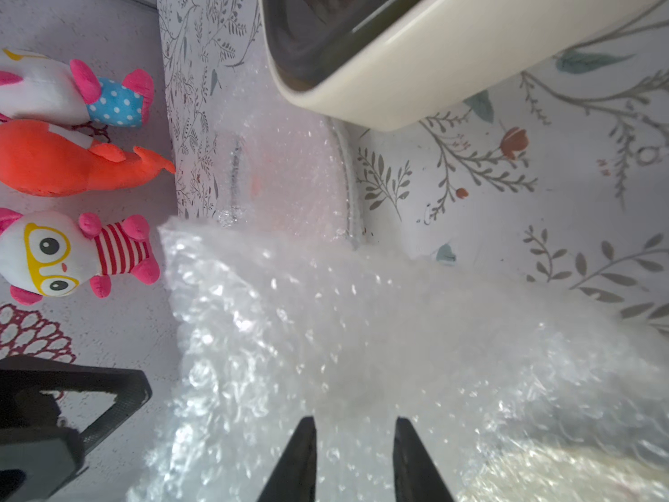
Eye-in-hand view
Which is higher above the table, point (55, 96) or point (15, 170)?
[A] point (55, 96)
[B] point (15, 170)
[B] point (15, 170)
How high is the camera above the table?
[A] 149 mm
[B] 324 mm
[A] 149 mm
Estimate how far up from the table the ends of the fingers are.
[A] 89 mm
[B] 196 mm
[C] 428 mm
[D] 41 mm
[A] 89 mm
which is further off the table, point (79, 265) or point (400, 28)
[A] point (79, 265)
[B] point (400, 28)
[A] point (79, 265)
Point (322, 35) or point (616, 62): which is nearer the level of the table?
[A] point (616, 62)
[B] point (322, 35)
[A] point (616, 62)
